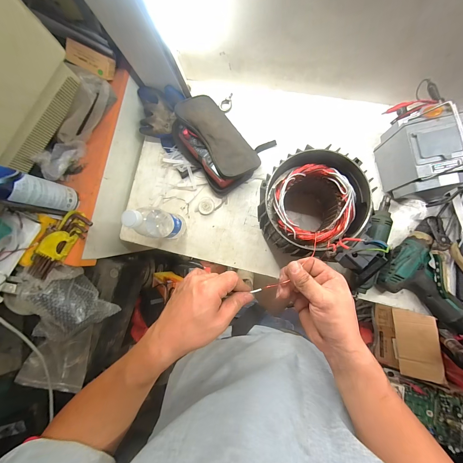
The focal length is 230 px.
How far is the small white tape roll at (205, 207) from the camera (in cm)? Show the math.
Edge pixels: (206, 197), (206, 215)
Actual size ≈ 4.6 cm
Size in pixels = 215 - 197 = 18 px
Distance = focal length * actual size / size in pixels = 230 * 4.6 / 18 = 58.8 cm
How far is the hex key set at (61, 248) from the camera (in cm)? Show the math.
Edge pixels: (83, 215), (31, 275)
Actual size ≈ 17.8 cm
Size in pixels = sqrt((83 - 31)^2 + (275 - 215)^2) = 79 px
Distance = focal length * actual size / size in pixels = 230 * 17.8 / 79 = 51.8 cm
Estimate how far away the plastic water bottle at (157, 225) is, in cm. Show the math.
Edge pixels: (121, 218), (185, 227)
Actual size ≈ 14.1 cm
Size in pixels = sqrt((185 - 121)^2 + (227 - 218)^2) = 65 px
Distance = focal length * actual size / size in pixels = 230 * 14.1 / 65 = 49.9 cm
